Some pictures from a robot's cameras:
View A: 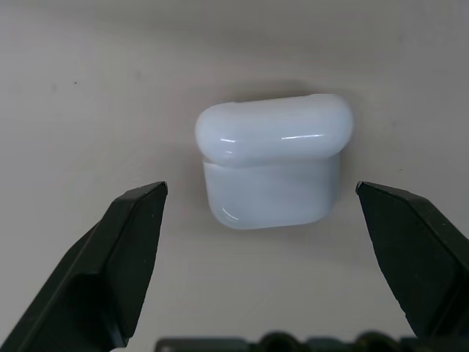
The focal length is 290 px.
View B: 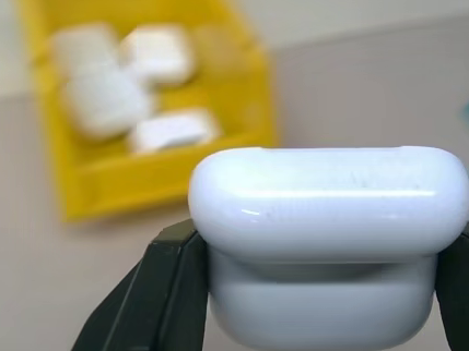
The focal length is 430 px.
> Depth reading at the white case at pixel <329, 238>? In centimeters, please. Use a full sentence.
Looking through the camera, the white case at pixel <329, 238> is about 7.3 centimeters away.
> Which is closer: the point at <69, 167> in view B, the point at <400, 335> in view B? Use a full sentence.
Between the point at <69, 167> in view B and the point at <400, 335> in view B, the one more in the foreground is the point at <400, 335> in view B.
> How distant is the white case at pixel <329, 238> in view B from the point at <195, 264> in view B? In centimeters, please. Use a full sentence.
The segment joining the point at <195, 264> in view B and the white case at pixel <329, 238> in view B has a length of 2.7 centimeters.
